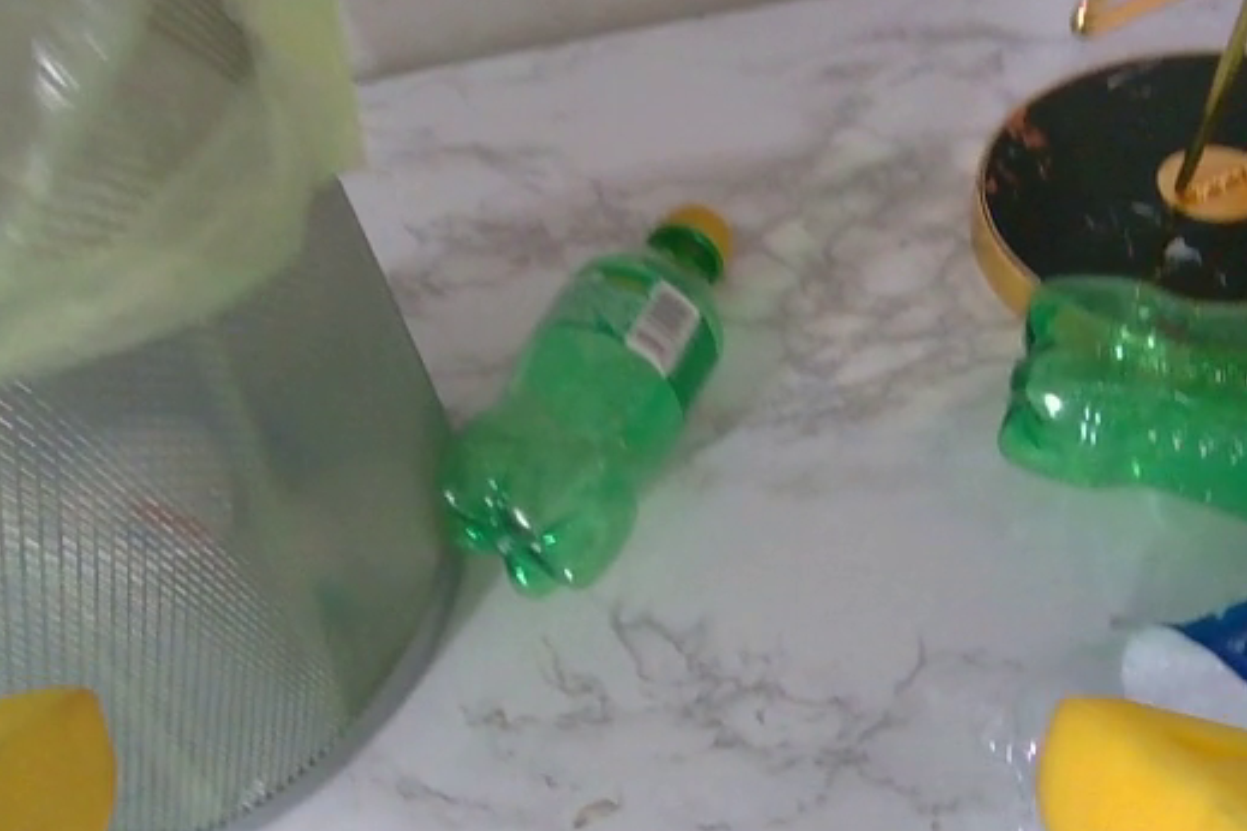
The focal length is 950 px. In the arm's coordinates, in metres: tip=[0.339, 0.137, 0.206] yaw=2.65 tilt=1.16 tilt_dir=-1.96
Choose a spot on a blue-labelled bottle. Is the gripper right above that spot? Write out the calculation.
Blue-labelled bottle: pixel (1243, 664)
Spot straight below the gripper: below the picture
Error right in the picture ≈ 0.114 m
Error up in the picture ≈ 0.052 m
Picture right, in the arm's axes = (cos(yaw), sin(yaw)) = (cos(2.65), sin(2.65)) = (-0.882, 0.472)
Picture up, in the arm's axes = (-sin(yaw), cos(yaw)) = (-0.472, -0.882)
Move = error right * picture right + error up * picture up = 0.114 * (-0.882, 0.472) + 0.052 * (-0.472, -0.882) = (-0.125, 0.008) m
Goal = tip + move = (0.339, 0.137) + (-0.125, 0.008) = (0.214, 0.145) m
Distance to move = sqrt((-0.125)^2 + 0.008^2) = 0.125 m
Lined up (within 0.02 m)? 0.125 >= 0.02, so no
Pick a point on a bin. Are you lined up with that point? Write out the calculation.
Bin: pixel (68, 519)
Spot straight below the gripper: below the picture
Error right in the picture ≈ -0.108 m
Error up in the picture ≈ 0.064 m
Picture right, in the arm's axes = (cos(yaw), sin(yaw)) = (cos(2.65), sin(2.65)) = (-0.882, 0.472)
Picture up, in the arm's axes = (-sin(yaw), cos(yaw)) = (-0.472, -0.882)
Move = error right * picture right + error up * picture up = -0.108 * (-0.882, 0.472) + 0.064 * (-0.472, -0.882) = (0.065, -0.107) m
Goal = tip + move = (0.339, 0.137) + (0.065, -0.107) = (0.404, 0.030) m
Distance to move = sqrt(0.065^2 + (-0.107)^2) = 0.125 m
Lined up (within 0.02 m)? 0.125 >= 0.02, so no
